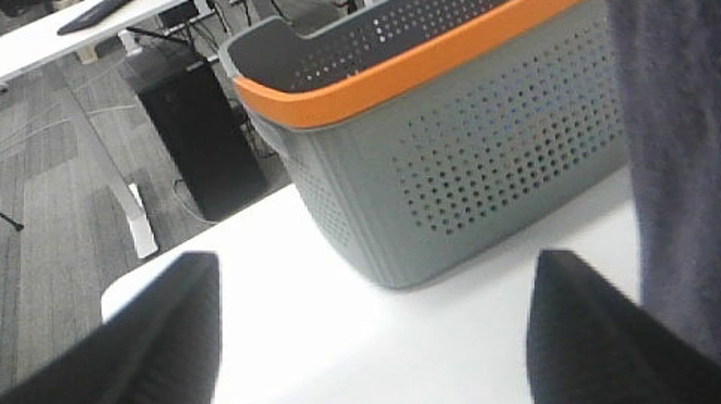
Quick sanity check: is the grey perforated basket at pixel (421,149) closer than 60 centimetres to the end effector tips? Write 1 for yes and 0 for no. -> 1
